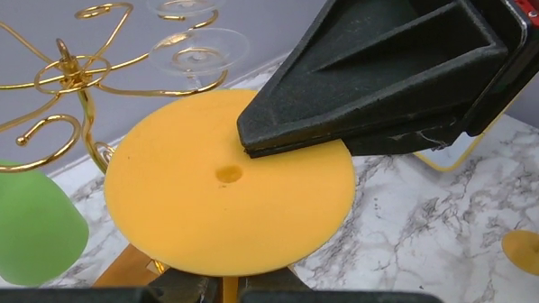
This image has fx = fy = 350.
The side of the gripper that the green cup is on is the left.
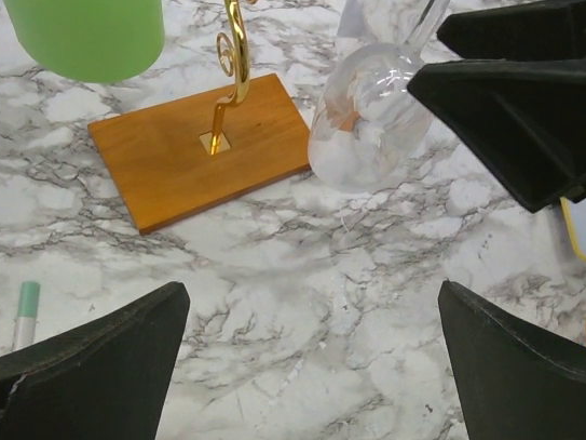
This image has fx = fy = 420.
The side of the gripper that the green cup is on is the left.
